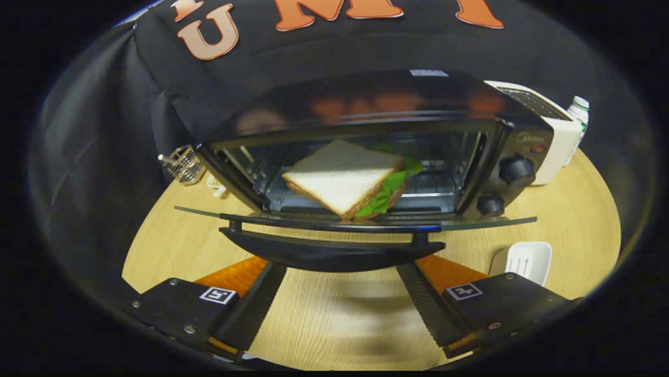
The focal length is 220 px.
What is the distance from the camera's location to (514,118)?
0.419ft

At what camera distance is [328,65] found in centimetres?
50.3

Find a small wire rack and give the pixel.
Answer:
(182, 164)

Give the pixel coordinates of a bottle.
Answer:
(579, 110)

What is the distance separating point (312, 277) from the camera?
0.275 m

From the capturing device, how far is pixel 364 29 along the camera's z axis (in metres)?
0.386

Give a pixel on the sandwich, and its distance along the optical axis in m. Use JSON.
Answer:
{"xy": [344, 177], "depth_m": 0.263}

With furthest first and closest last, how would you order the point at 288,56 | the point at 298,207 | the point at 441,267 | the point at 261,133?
the point at 288,56 → the point at 298,207 → the point at 261,133 → the point at 441,267

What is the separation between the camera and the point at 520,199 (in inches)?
9.46

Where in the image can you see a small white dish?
[528,260]

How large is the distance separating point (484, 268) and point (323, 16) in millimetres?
663

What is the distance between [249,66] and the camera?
54.4cm

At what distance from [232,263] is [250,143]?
25.2 centimetres

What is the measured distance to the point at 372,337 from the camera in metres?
0.200

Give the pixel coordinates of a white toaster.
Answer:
(561,137)

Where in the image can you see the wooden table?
[577, 216]

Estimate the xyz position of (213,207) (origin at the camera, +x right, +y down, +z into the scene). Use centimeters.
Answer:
(-28.0, 5.4, 44.5)

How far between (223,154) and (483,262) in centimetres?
37.5

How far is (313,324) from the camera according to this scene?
0.233 meters

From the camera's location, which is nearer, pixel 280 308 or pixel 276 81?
pixel 280 308

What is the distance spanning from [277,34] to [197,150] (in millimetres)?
468

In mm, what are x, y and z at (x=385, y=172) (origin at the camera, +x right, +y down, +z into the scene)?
(61, -21, 252)

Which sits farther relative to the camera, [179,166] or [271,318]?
[179,166]
